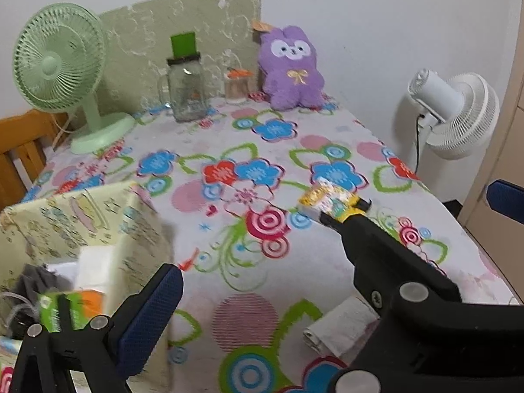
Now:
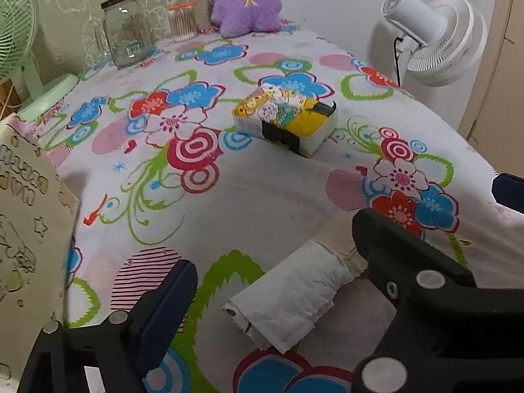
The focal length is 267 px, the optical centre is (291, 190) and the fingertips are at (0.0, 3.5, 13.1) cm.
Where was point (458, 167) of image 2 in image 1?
[451, 249]
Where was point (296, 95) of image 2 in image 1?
[344, 192]
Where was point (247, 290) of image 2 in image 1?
[317, 323]
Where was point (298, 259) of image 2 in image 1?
[346, 307]
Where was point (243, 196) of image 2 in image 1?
[307, 264]
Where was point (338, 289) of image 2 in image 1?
[367, 324]
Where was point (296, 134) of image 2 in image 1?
[342, 223]
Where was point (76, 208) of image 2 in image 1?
[170, 255]
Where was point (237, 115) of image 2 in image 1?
[302, 204]
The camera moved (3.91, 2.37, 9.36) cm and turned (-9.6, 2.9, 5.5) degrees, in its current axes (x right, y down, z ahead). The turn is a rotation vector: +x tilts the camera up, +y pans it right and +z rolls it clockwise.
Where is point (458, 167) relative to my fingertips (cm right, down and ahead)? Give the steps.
Same point in image 1: (451, 249)
Lens distortion: too large to triangulate
Depth ≈ 19.0 cm
Right of the camera ≈ 13.9 cm
Down from the camera ≈ -2.0 cm
Offset = (right, down, depth) - fingertips = (13.9, -2.0, 19.0) - (0.0, 3.5, 13.1) = (13.9, -5.5, 5.9) cm
Would closing now pinch that exact spot? no
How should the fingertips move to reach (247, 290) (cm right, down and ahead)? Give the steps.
Same point in image 1: (317, 323)
Lens distortion: too large to triangulate
Depth ≈ 11.5 cm
Right of the camera ≈ -2.0 cm
Down from the camera ≈ 4.6 cm
Offset = (right, down, depth) - fingertips = (-2.0, 4.6, 11.5) - (0.0, 3.5, 13.1) = (-2.0, 1.1, -1.6) cm
Would closing now pinch that exact spot? maybe
